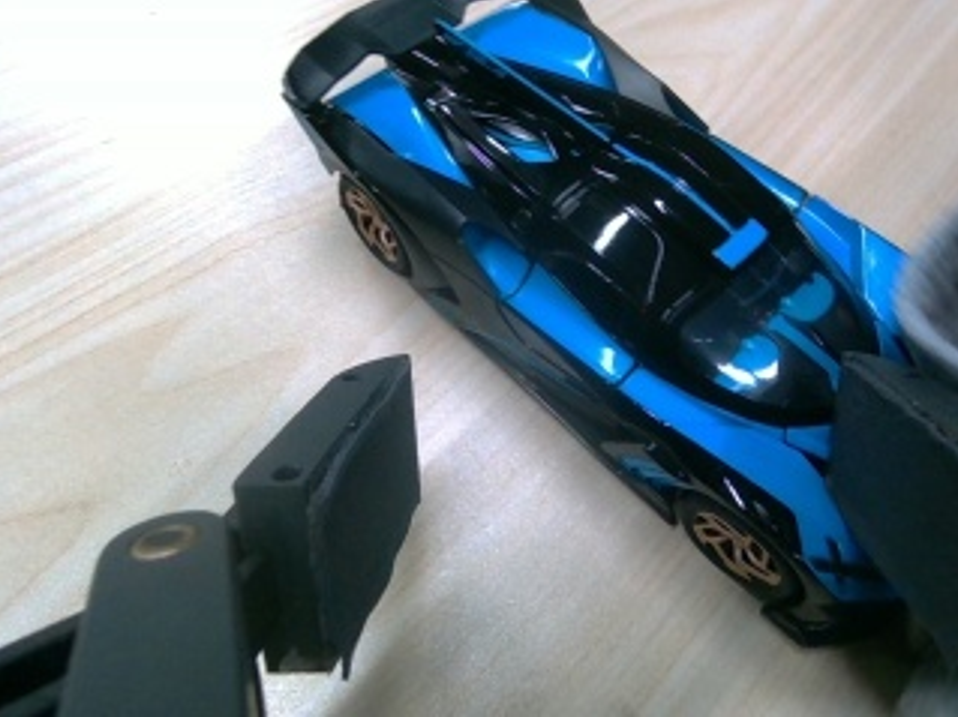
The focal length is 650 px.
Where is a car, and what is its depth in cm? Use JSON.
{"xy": [671, 289], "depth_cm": 11.0}
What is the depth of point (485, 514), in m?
0.115
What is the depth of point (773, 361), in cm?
10.8
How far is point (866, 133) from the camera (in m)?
0.179
